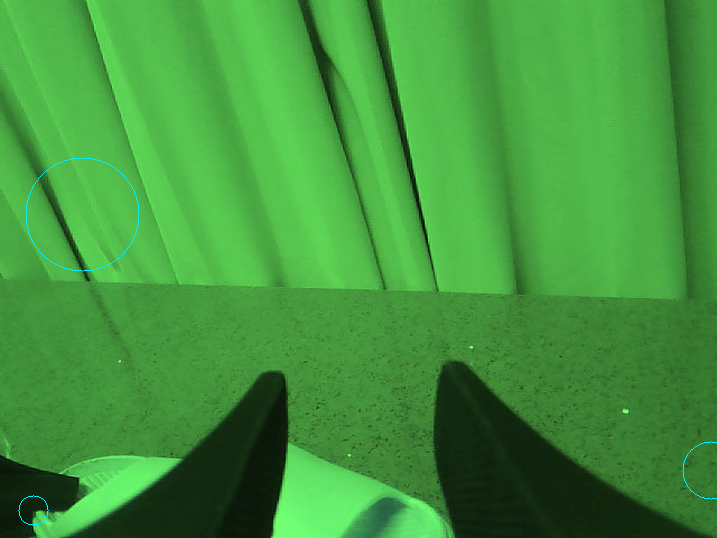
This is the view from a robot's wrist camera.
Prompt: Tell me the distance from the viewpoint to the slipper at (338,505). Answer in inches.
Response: approximately 11.8 inches

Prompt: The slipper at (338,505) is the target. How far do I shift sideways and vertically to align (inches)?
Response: left by 0.5 inches, down by 6.3 inches

